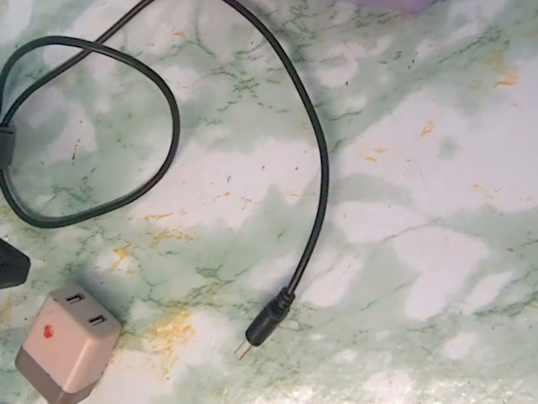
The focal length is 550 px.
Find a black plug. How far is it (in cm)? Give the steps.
Location: (278, 308)
Endpoints: (237, 355), (292, 291)
Apparent size = sqrt((292 - 237)**2 + (355 - 291)**2) = 84 px
Physical size ~ 4.2 cm
Depth = focal length * physical size / apparent size = 550 * 4.2 / 84 = 27.5 cm
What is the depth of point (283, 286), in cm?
25.7
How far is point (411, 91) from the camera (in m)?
0.246
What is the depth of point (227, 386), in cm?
27.4
